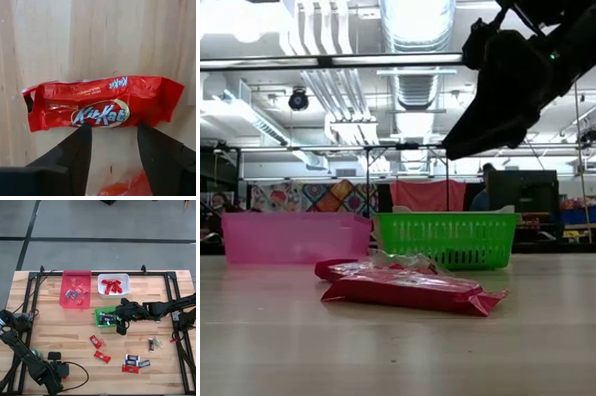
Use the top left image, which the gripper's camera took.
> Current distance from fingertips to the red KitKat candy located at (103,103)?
It's 21 millimetres.
